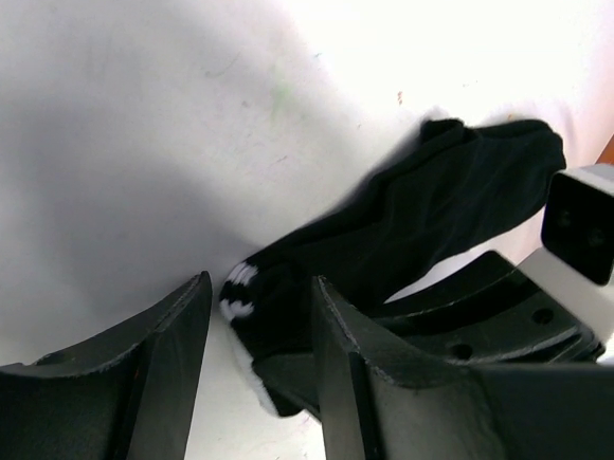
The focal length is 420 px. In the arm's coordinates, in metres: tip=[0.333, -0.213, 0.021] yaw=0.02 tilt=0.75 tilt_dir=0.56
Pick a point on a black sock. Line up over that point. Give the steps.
Black sock: at (446, 205)
Spot straight below the gripper: (241, 270)
Error right in the image ≈ 0.120 m
Error up in the image ≈ -0.004 m
Image right, in the arm's axes = (cos(yaw), sin(yaw)) = (cos(0.02), sin(0.02)) = (1.000, 0.020)
Image up, in the arm's axes = (-sin(yaw), cos(yaw)) = (-0.020, 1.000)
Move = error right × image right + error up × image up = 0.120 × (1.000, 0.020) + (-0.004) × (-0.020, 1.000) = (0.120, -0.002) m
Target = tip + move = (0.333, -0.213) + (0.120, -0.002) = (0.453, -0.215) m
Distance to move = √(0.120² + (-0.002)²) = 0.120 m
Lined up already (within 0.02 m)? 0.120 ≥ 0.02, so no
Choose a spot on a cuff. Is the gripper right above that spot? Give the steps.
Cuff: at (238, 295)
Spot straight below the gripper: (241, 270)
Error right in the image ≈ -0.004 m
Error up in the image ≈ -0.008 m
Image right, in the arm's axes = (cos(yaw), sin(yaw)) = (cos(0.02), sin(0.02)) = (1.000, 0.020)
Image up, in the arm's axes = (-sin(yaw), cos(yaw)) = (-0.020, 1.000)
Move = error right × image right + error up × image up = -0.004 × (1.000, 0.020) + (-0.008) × (-0.020, 1.000) = (-0.004, -0.008) m
Target = tip + move = (0.333, -0.213) + (-0.004, -0.008) = (0.329, -0.221) m
Distance to move = √((-0.004)² + (-0.008)²) = 0.009 m
Lined up (within 0.02 m)? 0.009 < 0.02, so yes
